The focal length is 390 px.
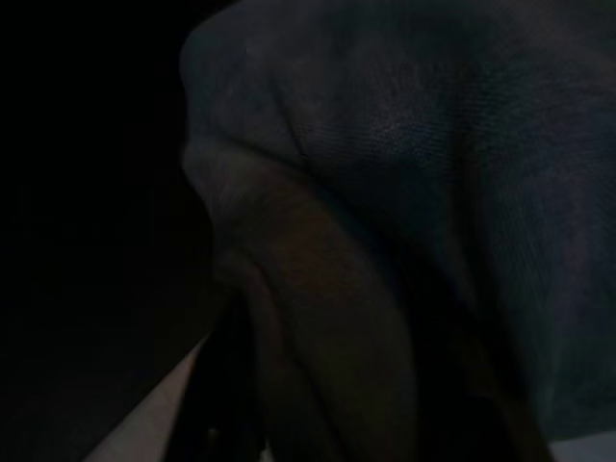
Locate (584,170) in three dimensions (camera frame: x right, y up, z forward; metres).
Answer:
(0.043, 0.009, 0.062)

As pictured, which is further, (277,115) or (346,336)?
(277,115)

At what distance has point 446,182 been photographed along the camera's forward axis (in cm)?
6.9

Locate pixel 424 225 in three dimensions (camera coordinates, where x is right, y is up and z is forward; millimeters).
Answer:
(21, 1, 73)

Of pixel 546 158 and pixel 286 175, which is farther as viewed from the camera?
pixel 286 175

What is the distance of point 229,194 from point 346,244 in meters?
0.033

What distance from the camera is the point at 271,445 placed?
6.8 cm

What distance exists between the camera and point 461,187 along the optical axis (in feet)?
0.222

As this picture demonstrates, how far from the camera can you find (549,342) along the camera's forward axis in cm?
6.8

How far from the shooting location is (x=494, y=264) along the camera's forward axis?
0.067 meters

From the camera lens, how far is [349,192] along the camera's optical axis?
0.264ft

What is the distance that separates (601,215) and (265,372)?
62 millimetres

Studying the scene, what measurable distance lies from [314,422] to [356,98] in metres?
0.062

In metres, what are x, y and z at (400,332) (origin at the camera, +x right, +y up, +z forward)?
(0.016, -0.018, 0.069)

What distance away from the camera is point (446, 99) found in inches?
2.70

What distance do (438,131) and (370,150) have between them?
0.013 meters

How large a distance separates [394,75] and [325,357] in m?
0.055

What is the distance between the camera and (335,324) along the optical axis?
0.226 feet

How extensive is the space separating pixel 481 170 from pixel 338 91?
3.6cm

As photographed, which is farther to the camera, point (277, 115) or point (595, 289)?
point (277, 115)

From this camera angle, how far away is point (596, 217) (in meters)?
0.062
